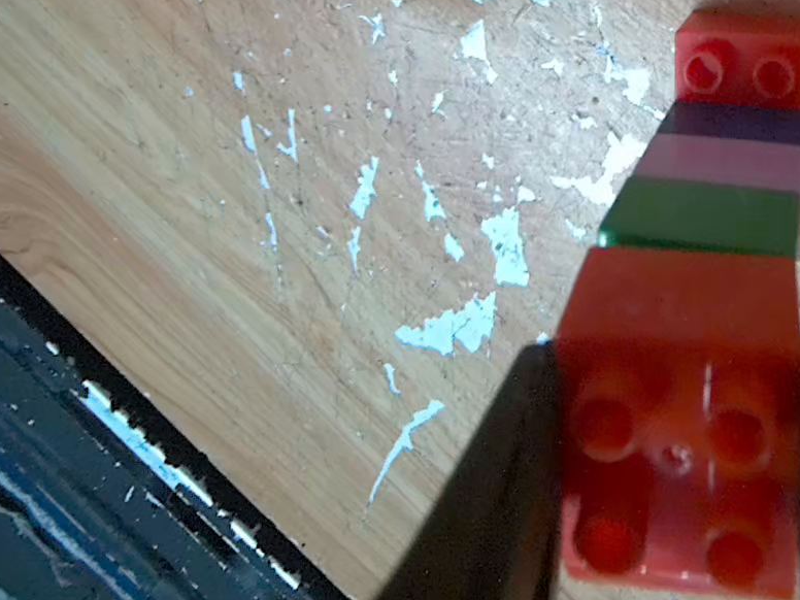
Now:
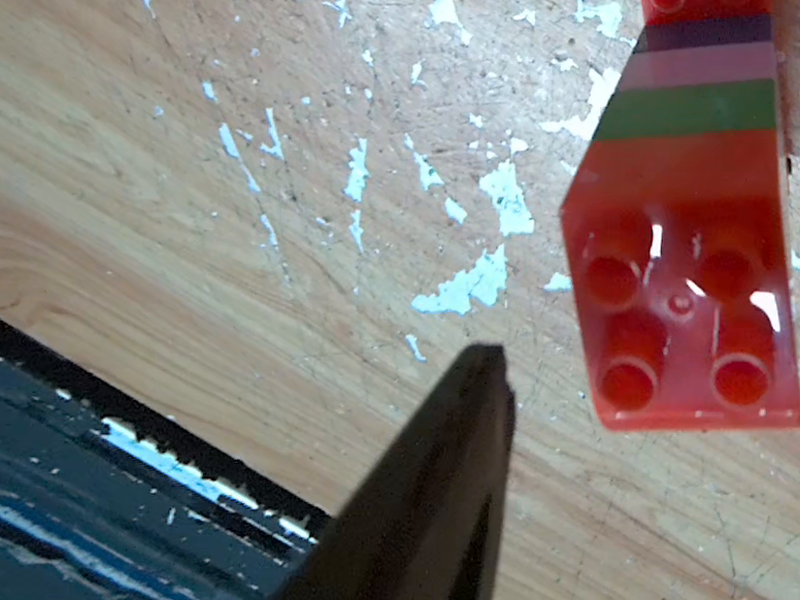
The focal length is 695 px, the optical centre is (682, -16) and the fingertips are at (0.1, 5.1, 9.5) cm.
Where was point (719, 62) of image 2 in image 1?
[746, 160]
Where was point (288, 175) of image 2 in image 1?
[298, 179]
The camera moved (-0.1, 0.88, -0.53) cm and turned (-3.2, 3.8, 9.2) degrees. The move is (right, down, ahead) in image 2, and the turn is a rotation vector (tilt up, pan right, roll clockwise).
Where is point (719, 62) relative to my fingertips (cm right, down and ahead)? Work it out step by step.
Match in image 1: (746, 160)
Lens distortion: small, but non-square pixels can throw off triangulation
Estimated depth ~ 15.1 cm
Right of the camera = (x - centre x) * depth / focal length = (719 - 682) * 15.1 / 695 = 0.8 cm
Down from the camera = (y - centre y) * depth / focal length = (62 - (-16)) * 15.1 / 695 = 1.7 cm
Offset = (right, down, depth) - fingertips = (0.8, 1.7, 15.1) - (0.1, 5.1, 9.5) = (0.7, -3.4, 5.6) cm
Would closing now pinch that exact spot? no
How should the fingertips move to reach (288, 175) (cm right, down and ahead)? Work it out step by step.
Match in image 1: (298, 179)
Lens distortion: small
With the camera's turn undone = (298, 179) rotated by (3.2, -3.8, -9.2) degrees = (277, 208)
Parallax in y = 208 - 175 = 33 px
Pixels from centre = 208 - (-16) = 224 px
Depth = (focal length * move down - pixels from centre * move ahead) / parallax = (695 * 0.88 - 224 * (-0.53)) / 33 = (611.6 - (-118.72)) / 33 = 730.32 / 33 = 22.1 cm
Right of the camera ~ -12.5 cm
Down from the camera ~ 5.7 cm
Offset = (right, down, depth) - fingertips = (-12.5, 5.7, 22.1) - (0.1, 5.1, 9.5) = (-12.6, 0.6, 12.6) cm
Would closing now pinch that exact spot? no
